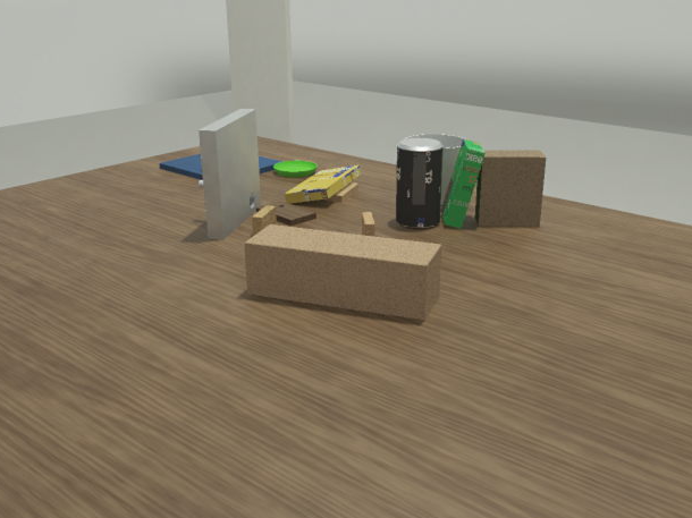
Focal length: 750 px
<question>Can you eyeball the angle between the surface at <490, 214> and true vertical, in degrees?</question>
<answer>~0°</answer>
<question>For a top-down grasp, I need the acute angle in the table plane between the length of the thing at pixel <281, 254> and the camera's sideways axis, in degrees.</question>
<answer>~20°</answer>
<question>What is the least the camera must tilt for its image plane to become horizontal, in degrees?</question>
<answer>~68°</answer>
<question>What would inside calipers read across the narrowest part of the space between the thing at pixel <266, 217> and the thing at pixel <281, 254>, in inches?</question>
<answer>~5 inches</answer>
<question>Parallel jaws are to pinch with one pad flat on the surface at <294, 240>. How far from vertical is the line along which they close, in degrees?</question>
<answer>~0°</answer>
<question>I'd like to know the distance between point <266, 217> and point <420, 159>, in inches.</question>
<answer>~9 inches</answer>
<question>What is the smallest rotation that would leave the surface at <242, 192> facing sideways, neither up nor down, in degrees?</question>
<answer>~0°</answer>
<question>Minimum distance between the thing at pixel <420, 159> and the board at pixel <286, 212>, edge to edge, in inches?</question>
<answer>~5 inches</answer>
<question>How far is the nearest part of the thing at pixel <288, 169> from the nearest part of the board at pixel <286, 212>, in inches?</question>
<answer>~6 inches</answer>
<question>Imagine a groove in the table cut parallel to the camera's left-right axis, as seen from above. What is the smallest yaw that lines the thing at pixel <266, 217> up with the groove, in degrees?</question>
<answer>~74°</answer>
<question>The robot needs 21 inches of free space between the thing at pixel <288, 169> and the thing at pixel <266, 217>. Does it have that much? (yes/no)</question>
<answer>no</answer>
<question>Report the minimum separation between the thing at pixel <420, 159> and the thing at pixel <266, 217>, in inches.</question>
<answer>~7 inches</answer>
